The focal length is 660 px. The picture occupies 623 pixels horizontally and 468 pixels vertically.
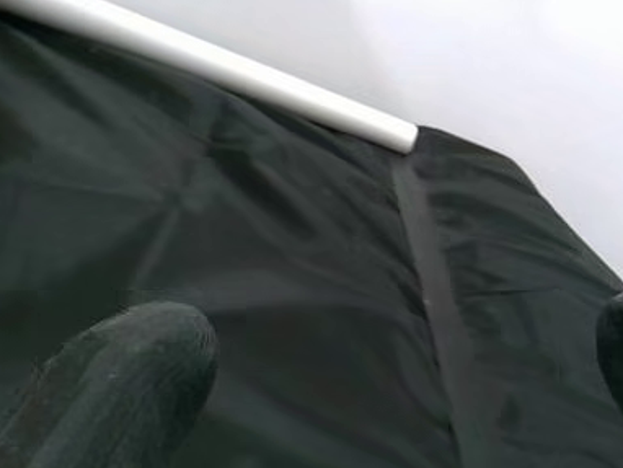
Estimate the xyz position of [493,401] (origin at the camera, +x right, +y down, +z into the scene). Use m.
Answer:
(0.066, 0.061, 0.232)

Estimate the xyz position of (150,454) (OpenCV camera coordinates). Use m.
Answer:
(-0.019, 0.026, 0.077)

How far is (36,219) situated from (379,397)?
139 mm

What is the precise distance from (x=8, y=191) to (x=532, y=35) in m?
0.412

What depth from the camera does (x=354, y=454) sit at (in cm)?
18.3

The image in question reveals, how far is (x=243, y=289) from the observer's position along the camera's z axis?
24.6 centimetres

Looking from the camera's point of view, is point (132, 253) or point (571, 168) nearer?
point (132, 253)

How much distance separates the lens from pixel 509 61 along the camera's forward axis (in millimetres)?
522

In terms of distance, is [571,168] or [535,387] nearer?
[535,387]

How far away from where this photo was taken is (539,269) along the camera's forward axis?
348mm

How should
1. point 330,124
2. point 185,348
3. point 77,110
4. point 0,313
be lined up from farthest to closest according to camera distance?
1. point 330,124
2. point 77,110
3. point 0,313
4. point 185,348

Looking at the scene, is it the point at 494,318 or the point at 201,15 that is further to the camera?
the point at 201,15

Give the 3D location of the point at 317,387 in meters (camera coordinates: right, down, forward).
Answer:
(0.002, 0.048, 0.206)

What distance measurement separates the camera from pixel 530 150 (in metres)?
0.548

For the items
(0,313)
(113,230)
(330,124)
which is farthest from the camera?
(330,124)

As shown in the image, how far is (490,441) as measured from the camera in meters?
0.211

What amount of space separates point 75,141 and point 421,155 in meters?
0.263

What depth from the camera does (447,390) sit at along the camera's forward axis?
0.750 ft

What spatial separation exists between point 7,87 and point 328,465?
0.279 metres

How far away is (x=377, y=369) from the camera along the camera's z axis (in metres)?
0.226

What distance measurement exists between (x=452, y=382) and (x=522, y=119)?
14.21 inches

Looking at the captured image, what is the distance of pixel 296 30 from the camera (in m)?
0.521

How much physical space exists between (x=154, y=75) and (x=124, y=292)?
266mm
